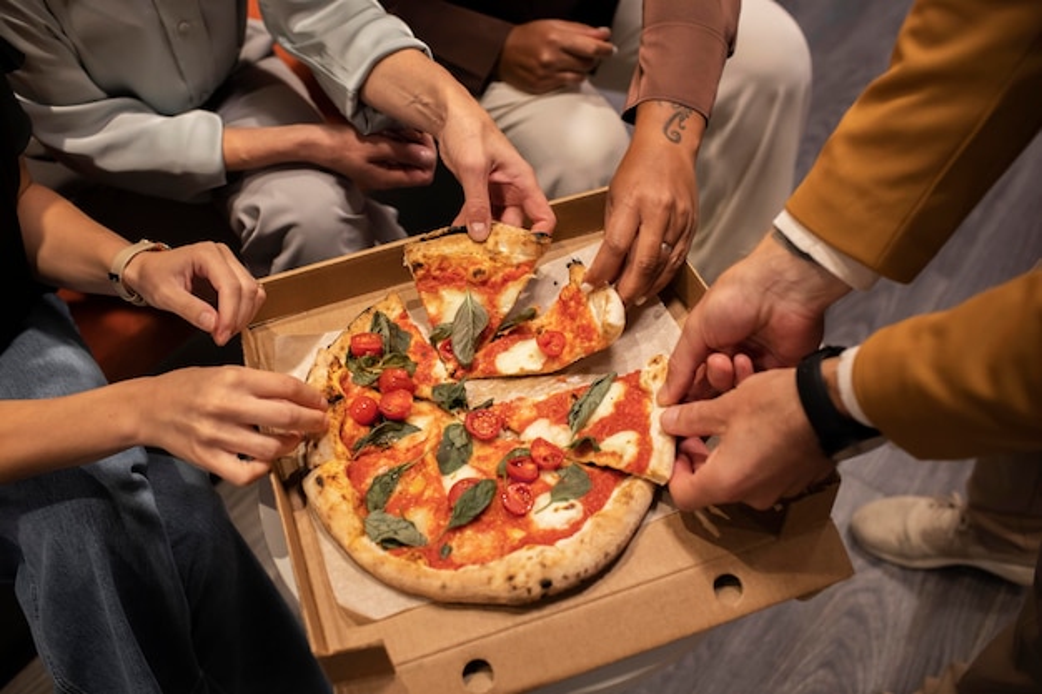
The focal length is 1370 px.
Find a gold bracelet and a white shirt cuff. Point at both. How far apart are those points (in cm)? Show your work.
Gold bracelet: pixel (122, 265), depth ≈ 117.1 cm
White shirt cuff: pixel (826, 253), depth ≈ 100.9 cm
Offset across the image ≈ 56.7 cm
Depth offset = 117.1 − 100.9 = 16.2 cm
Total distance = √(offset across the image² + depth offset²) = √(56.7² + 16.2²) = 59.0 cm
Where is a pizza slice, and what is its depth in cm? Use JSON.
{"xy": [600, 423], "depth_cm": 112.0}
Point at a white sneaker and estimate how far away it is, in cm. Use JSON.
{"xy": [936, 538], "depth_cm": 144.8}
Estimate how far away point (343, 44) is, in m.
1.323
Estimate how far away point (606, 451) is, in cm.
109.4
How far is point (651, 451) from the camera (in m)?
1.080
